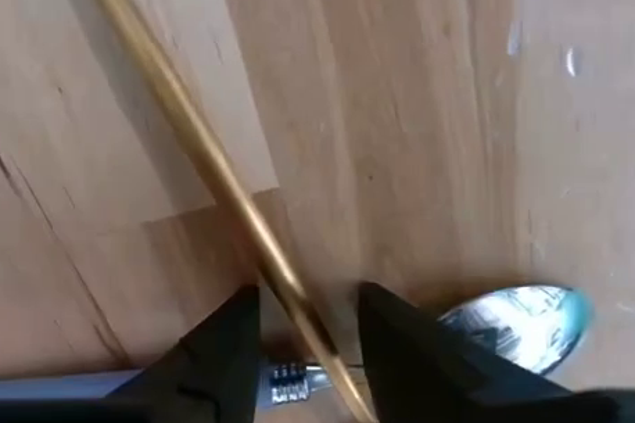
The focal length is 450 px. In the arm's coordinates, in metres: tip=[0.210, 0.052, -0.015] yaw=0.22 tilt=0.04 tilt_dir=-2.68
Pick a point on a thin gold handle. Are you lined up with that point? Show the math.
Thin gold handle: at (200, 157)
Going straight down, the gripper lands at: (313, 304)
Error right in the image ≈ -0.024 m
Error up in the image ≈ 0.037 m
Image right, in the arm's axes = (cos(yaw), sin(yaw)) = (cos(0.22), sin(0.22)) = (0.976, 0.218)
Image up, in the arm's axes = (-sin(yaw), cos(yaw)) = (-0.218, 0.976)
Move = error right × image right + error up × image up = -0.024 × (0.976, 0.218) + 0.037 × (-0.218, 0.976) = (-0.031, 0.031) m
New position = tip + move = (0.210, 0.052) + (-0.031, 0.031) = (0.179, 0.083) m
Distance to move = √((-0.031)² + 0.031²) = 0.044 m
Lined up (within 0.02 m)? 0.044 ≥ 0.02, so no
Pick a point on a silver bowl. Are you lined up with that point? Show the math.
Silver bowl: at (513, 322)
Going straight down, the gripper lands at: (313, 304)
Error right in the image ≈ 0.046 m
Error up in the image ≈ -0.001 m
Image right, in the arm's axes = (cos(yaw), sin(yaw)) = (cos(0.22), sin(0.22)) = (0.976, 0.218)
Image up, in the arm's axes = (-sin(yaw), cos(yaw)) = (-0.218, 0.976)
Move = error right × image right + error up × image up = 0.046 × (0.976, 0.218) + (-0.001) × (-0.218, 0.976) = (0.045, 0.009) m
New position = tip + move = (0.210, 0.052) + (0.045, 0.009) = (0.255, 0.061) m
Distance to move = √(0.045² + 0.009²) = 0.046 m
Lined up (within 0.02 m)? 0.046 ≥ 0.02, so no
